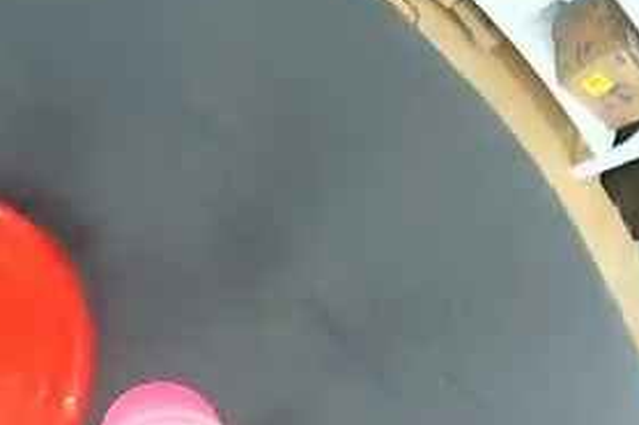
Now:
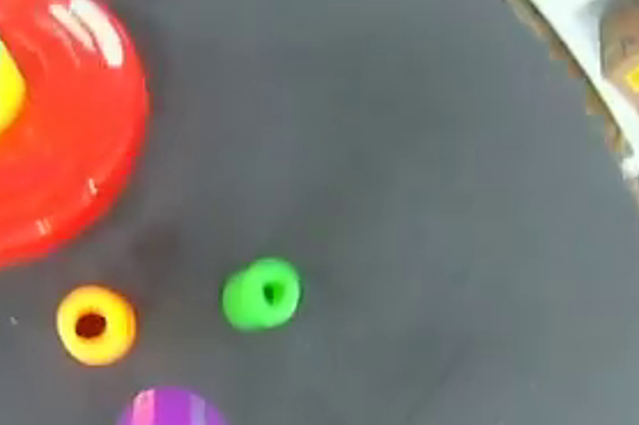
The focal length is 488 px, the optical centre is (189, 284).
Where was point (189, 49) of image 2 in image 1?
[129, 256]
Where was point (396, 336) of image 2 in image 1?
out of view
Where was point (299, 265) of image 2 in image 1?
out of view
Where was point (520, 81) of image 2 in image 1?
[497, 209]
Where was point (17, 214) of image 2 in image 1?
out of view
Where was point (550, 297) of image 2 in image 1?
out of view
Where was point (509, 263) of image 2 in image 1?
[476, 421]
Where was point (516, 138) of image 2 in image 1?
[490, 284]
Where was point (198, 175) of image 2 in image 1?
hidden
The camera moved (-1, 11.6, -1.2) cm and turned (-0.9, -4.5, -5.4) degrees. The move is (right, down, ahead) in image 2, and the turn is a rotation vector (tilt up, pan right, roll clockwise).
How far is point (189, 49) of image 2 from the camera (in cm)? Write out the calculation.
In image 1: (129, 256)
Lens distortion: too large to triangulate
Depth ≈ 25.8 cm
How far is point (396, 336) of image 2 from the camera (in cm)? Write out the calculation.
In image 1: out of view, so can't triangulate
Depth ≈ 25.5 cm
